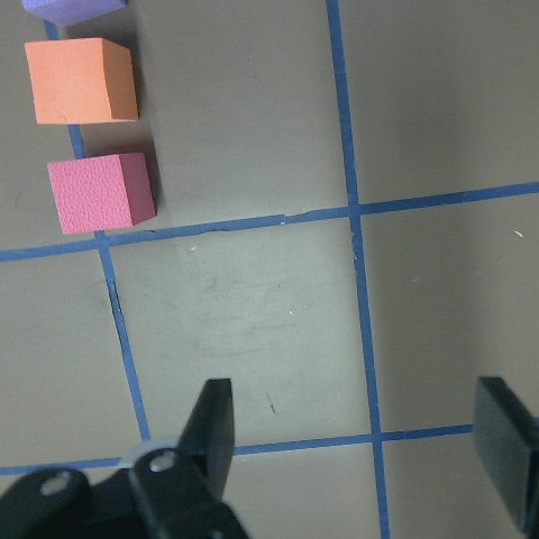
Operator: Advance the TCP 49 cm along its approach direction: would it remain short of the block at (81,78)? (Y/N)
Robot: N
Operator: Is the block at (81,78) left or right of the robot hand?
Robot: I'd say left.
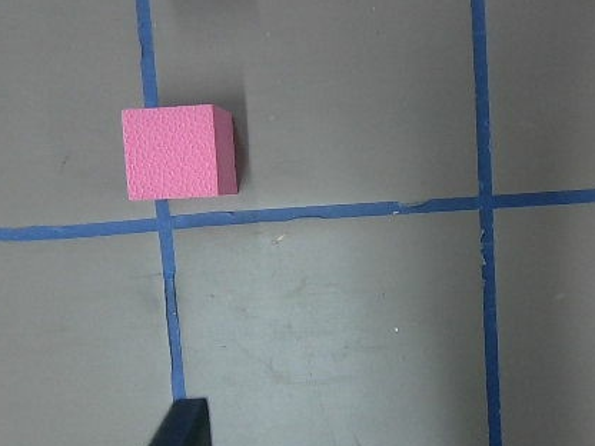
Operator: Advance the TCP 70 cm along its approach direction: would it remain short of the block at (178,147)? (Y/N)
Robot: N
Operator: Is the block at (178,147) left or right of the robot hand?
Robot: I'd say left.
